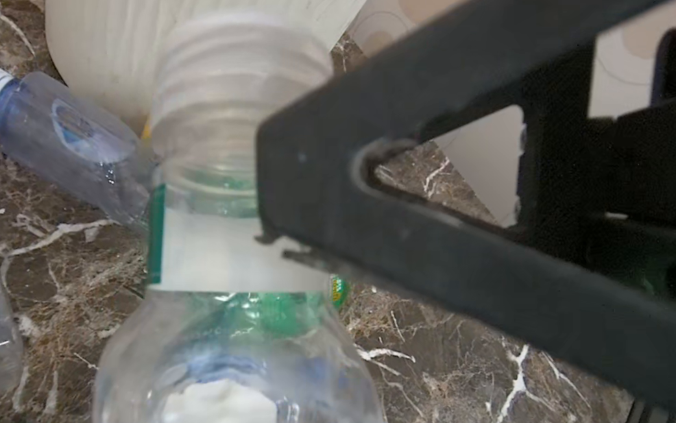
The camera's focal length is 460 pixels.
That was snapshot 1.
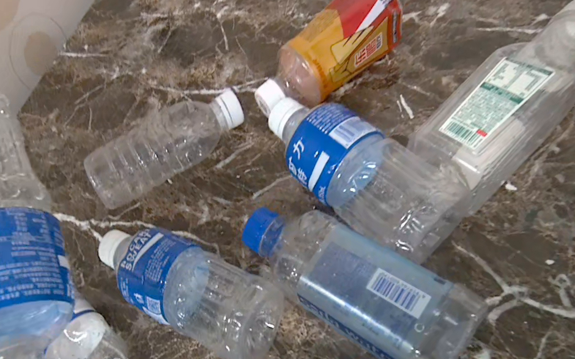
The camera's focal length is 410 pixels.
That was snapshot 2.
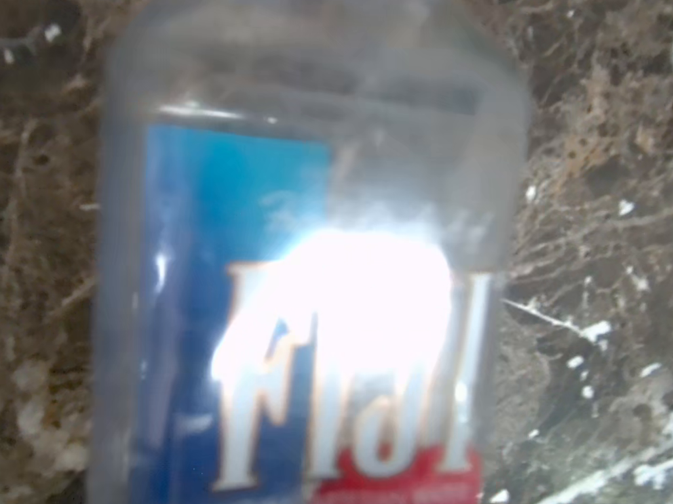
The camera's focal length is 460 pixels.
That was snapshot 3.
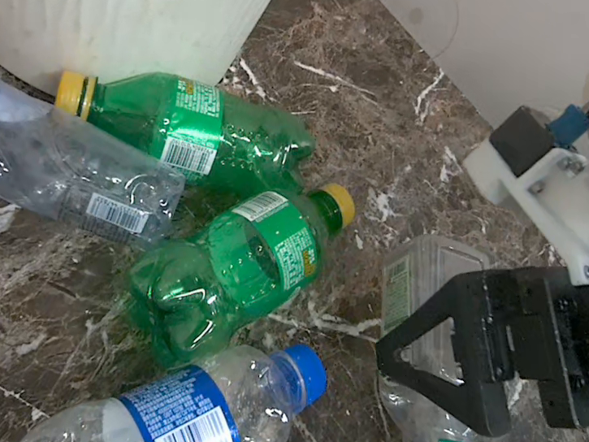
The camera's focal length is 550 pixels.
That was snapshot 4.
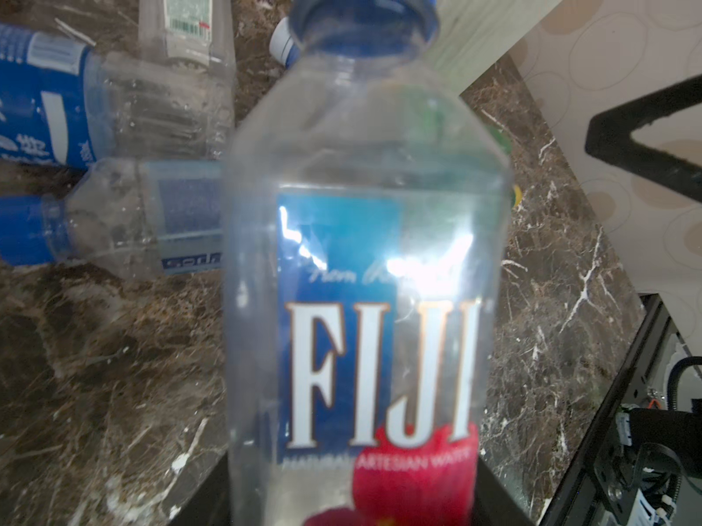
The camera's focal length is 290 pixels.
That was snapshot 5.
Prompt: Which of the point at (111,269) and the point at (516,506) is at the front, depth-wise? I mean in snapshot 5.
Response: point at (516,506)

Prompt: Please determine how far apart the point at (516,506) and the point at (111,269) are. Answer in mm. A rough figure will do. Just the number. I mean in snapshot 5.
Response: 186

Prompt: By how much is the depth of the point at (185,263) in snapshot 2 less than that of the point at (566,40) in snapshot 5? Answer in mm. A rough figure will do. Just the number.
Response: 248

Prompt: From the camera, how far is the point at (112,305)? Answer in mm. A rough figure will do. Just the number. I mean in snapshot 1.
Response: 268

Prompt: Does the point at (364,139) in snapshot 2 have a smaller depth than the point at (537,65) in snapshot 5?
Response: yes

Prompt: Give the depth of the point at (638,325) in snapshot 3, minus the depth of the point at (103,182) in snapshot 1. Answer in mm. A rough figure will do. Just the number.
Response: -115

